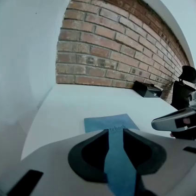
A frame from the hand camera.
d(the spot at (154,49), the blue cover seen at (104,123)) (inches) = 26
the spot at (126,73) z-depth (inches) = 18
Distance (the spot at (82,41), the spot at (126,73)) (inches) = 14
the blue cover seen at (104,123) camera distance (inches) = 8
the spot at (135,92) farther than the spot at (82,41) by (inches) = 7
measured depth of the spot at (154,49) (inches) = 15
